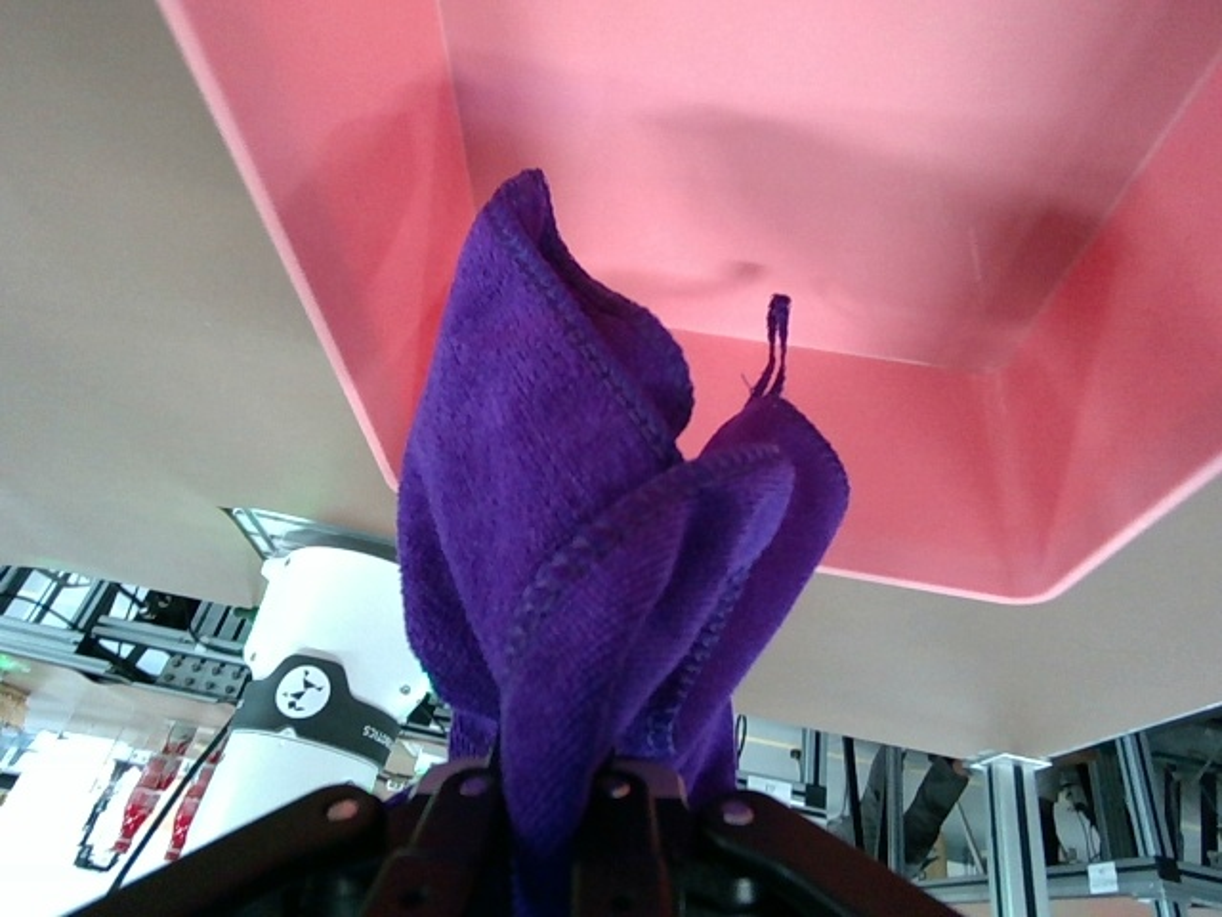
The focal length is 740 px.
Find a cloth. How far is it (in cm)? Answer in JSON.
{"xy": [600, 581], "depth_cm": 11.2}
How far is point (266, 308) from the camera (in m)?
0.364
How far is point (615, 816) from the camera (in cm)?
11.0
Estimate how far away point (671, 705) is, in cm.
13.2
